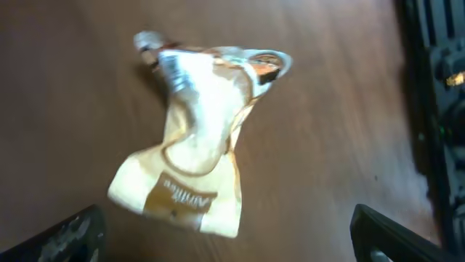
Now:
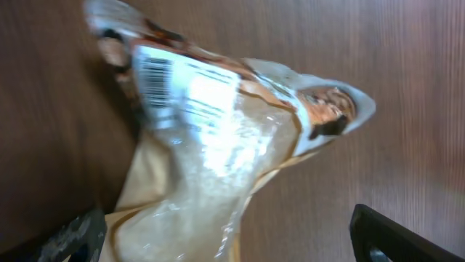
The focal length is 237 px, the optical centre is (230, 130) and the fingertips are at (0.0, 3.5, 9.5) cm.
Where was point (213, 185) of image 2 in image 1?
[212, 120]
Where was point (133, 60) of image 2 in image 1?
[159, 59]
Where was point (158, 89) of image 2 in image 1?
[173, 70]
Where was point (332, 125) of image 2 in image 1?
[272, 74]
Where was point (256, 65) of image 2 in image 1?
[221, 49]
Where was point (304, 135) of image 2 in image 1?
[255, 82]
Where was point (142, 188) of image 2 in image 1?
[174, 131]
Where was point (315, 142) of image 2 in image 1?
[265, 86]
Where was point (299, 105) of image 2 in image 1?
[246, 65]
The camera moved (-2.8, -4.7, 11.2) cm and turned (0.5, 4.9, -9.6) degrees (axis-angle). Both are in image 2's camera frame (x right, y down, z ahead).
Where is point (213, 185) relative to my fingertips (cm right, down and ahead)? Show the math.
In image 1: (212, 120)
Lens distortion: small
Without the rotation = (212, 120) rotated by (-0.5, -4.9, 9.6) degrees = (193, 117)
Parallax in y = 117 - 185 = -68 px
Pixels from centre = 117 - 130 = -13 px
Depth = (focal length × move down - pixels from centre × move ahead) / parallax = (237 × (-4.7) - (-13) × 11.2) / (-68) = (-1113.9 - (-145.6)) / (-68) = -968.3 / (-68) = 14.2 cm
Right of the camera = (x - centre x) × depth / focal length = (213 - 230) × 14.2 / 237 = -1.0 cm
Down from the camera = (y - centre y) × depth / focal length = (185 - 130) × 14.2 / 237 = 3.3 cm
From the fingertips = (right, down, depth) - fingertips = (-1.0, 3.3, 14.2) - (0.0, 3.5, 9.5) = (-1.0, -0.2, 4.7) cm
Between the fingers? no
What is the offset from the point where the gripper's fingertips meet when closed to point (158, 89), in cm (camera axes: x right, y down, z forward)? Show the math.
In image 1: (173, 70)
Lens distortion: small
Without the rotation = (173, 70) rotated by (-0.5, -4.9, 9.6) degrees = (162, 60)
Parallax in y = 60 - 89 = -29 px
Pixels from centre = 60 - 130 = -70 px
Depth = (focal length × move down - pixels from centre × move ahead) / parallax = (237 × (-4.7) - (-70) × 11.2) / (-29) = (-1113.9 - (-784)) / (-29) = -329.9 / (-29) = 11.4 cm
Right of the camera = (x - centre x) × depth / focal length = (158 - 230) × 11.4 / 237 = -3.5 cm
Down from the camera = (y - centre y) × depth / focal length = (89 - 130) × 11.4 / 237 = -2.0 cm
From the fingertips = (right, down, depth) - fingertips = (-3.5, -2.0, 11.4) - (0.0, 3.5, 9.5) = (-3.5, -5.5, 1.9) cm
Between the fingers? no
